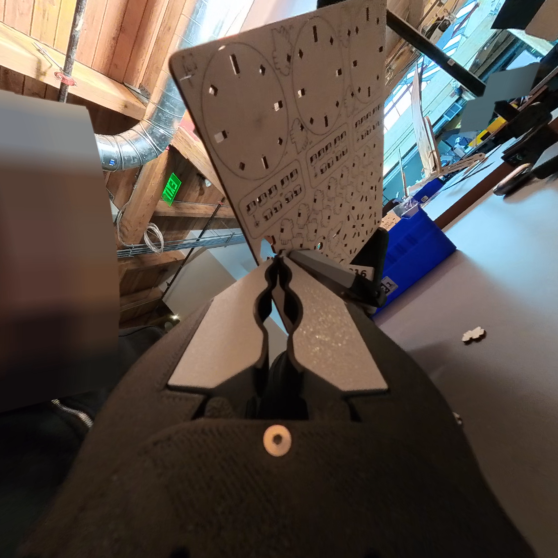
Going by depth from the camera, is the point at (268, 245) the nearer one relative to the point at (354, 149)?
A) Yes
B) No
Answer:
A)
